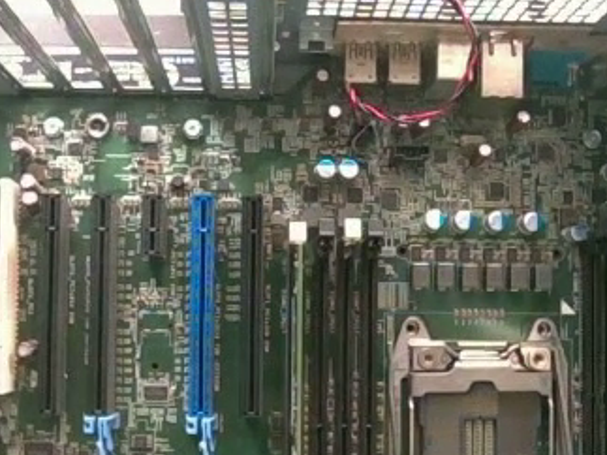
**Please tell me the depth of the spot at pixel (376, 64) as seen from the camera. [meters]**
About 0.309 m from the camera.

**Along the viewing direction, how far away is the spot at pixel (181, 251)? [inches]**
The spot at pixel (181, 251) sits about 12.2 in away.

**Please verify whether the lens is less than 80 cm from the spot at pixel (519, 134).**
yes

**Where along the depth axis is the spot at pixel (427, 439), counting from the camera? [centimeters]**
I'd say 30.3 cm.

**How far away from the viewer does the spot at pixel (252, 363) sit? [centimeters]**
30.2 cm or so.

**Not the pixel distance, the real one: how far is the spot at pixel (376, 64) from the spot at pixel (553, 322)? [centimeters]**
Straight line: 13.1 cm.

